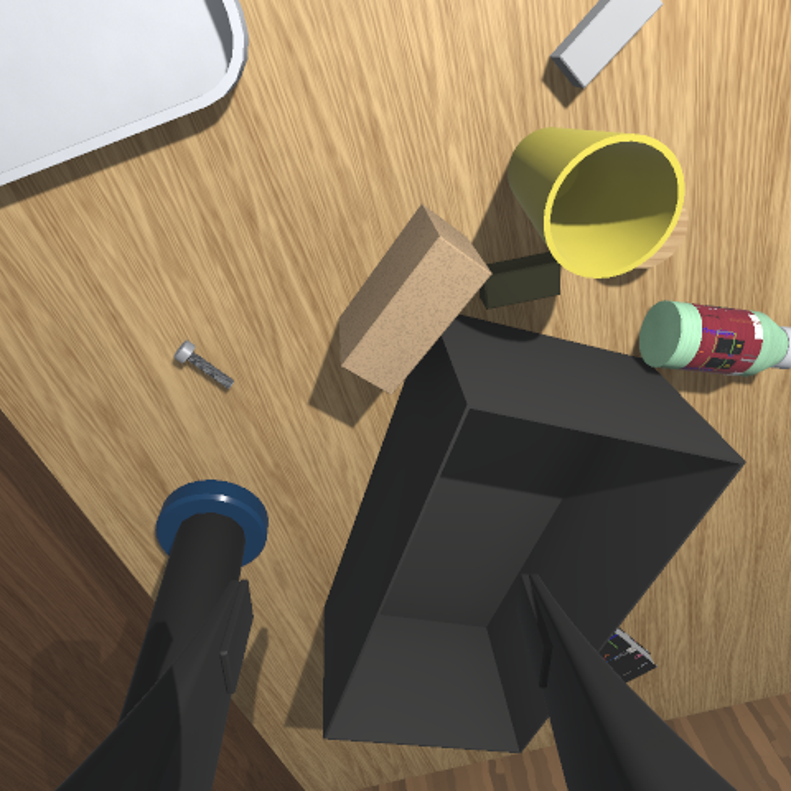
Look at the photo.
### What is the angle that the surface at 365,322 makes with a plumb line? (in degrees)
1

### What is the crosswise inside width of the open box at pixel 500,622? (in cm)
16.9

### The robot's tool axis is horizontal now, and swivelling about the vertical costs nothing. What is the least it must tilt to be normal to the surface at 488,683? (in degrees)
0

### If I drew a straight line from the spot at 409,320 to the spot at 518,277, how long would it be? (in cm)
9.0

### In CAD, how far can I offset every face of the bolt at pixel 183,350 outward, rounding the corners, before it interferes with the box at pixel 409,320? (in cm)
8.8

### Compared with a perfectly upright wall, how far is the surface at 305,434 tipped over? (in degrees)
90

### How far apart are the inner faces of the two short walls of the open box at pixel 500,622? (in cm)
32.2

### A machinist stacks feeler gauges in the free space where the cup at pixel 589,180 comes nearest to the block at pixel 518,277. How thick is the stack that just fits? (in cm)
2.8

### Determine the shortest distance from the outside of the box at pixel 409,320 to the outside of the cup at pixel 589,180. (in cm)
3.1

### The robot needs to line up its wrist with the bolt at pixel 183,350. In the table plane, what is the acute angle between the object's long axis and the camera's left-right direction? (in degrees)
46

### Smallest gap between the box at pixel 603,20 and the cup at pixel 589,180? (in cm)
2.1

